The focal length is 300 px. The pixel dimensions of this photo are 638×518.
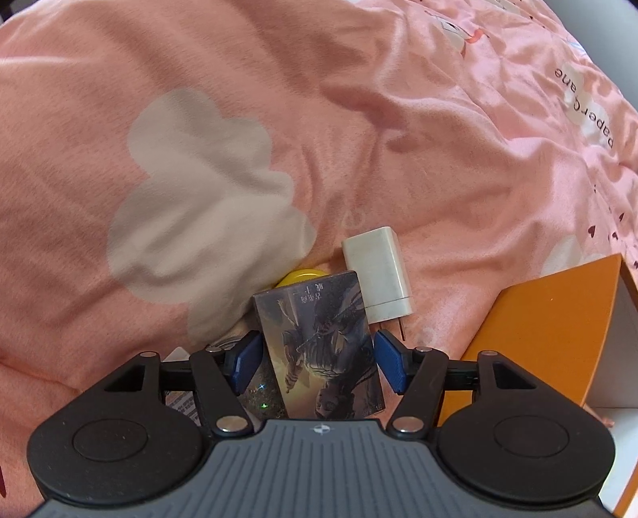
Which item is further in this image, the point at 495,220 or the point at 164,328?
the point at 495,220

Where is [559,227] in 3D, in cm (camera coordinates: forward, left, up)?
(20.1, -21.2, 2.9)

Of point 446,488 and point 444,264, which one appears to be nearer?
point 446,488

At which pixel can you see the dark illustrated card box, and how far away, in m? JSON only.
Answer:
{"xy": [324, 355], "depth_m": 0.139}

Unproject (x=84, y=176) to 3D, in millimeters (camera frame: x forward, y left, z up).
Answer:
(96, 100, 36)

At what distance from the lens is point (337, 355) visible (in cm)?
14.0

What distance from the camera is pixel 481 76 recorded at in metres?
0.242

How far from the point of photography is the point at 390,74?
17.0 cm

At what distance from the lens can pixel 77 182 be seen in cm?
9.4

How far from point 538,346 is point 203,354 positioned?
16.8cm

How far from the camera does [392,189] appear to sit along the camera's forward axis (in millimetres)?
189

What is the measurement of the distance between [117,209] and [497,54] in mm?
443

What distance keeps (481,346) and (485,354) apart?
10.7 centimetres

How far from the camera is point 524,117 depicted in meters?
0.243

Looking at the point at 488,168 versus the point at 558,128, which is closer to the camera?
the point at 488,168

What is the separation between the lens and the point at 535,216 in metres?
0.203

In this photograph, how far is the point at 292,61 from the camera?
0.170m

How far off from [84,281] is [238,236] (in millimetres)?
83

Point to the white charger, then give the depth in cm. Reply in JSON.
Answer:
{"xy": [378, 274], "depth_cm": 17.6}
